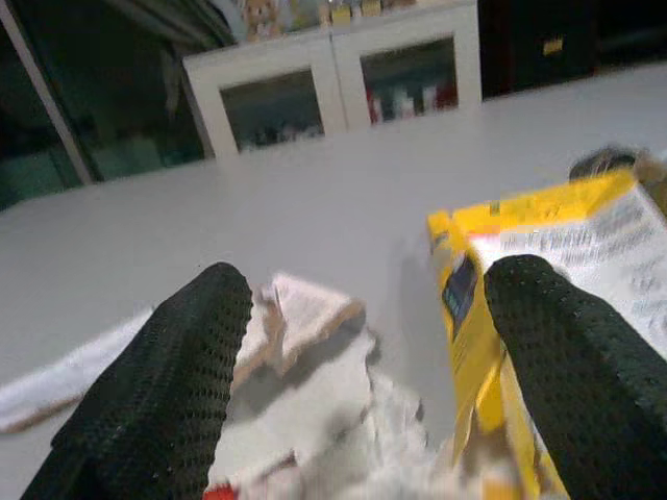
| distance the spot at (404,380) to the spot at (344,467) (inches) | 2.2 |
| point-to-point distance the spot at (422,407)–the spot at (46,408) (inches) | 8.2 |
| camera depth of the spot at (305,131) (inches) | 45.5 |
| the spot at (404,380) z distance from camera (inches) | 7.8 |
